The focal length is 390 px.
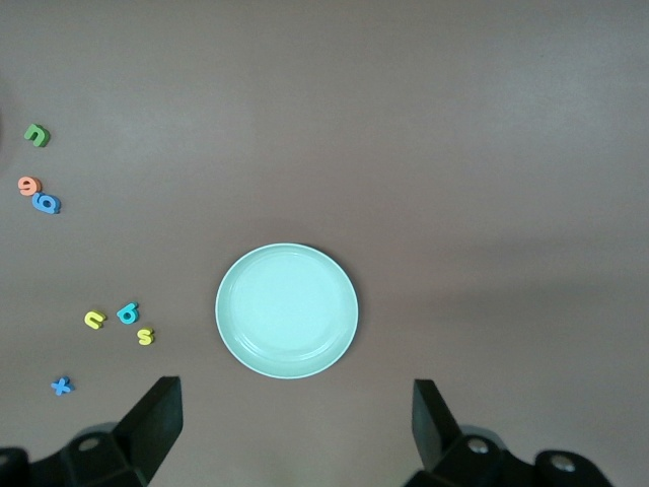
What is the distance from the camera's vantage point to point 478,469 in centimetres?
9.5

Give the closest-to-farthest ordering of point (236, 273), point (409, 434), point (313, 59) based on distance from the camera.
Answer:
point (313, 59) → point (236, 273) → point (409, 434)

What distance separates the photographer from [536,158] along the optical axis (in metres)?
0.521

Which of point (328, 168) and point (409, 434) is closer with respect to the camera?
point (328, 168)

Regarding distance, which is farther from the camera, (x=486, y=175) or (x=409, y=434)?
(x=409, y=434)

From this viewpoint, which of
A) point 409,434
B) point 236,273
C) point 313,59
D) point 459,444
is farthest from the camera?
point 409,434

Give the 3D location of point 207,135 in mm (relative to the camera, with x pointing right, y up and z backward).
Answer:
(-161, 148, -527)

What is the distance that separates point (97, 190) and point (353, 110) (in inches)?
14.61

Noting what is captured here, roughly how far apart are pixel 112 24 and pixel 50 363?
0.501 m

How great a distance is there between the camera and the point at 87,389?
0.606 m

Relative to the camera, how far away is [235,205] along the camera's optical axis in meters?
0.544

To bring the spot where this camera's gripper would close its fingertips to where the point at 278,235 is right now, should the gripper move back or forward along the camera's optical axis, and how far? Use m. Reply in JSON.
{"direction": "forward", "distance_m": 0.387}

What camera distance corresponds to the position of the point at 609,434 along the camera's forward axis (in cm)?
59.3

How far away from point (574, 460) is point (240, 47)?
0.541m

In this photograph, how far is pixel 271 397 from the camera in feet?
1.967

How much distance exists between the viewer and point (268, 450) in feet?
2.027

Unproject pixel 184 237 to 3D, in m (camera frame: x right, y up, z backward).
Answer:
(-0.203, 0.010, -0.555)

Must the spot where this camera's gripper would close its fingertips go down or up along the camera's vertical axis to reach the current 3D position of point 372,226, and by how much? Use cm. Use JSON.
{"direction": "up", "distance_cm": 8.5}

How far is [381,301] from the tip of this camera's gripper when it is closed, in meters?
0.411

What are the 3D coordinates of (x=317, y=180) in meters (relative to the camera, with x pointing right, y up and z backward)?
(-0.012, 0.088, -0.535)

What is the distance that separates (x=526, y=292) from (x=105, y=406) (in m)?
0.661

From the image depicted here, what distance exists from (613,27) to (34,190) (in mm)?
791

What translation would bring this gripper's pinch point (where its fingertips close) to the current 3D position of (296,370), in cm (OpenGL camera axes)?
(-3.3, -12.3, -40.7)

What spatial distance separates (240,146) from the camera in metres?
0.529

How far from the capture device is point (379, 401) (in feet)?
1.951

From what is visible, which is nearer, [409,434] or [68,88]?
[68,88]

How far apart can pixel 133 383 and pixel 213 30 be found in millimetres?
522
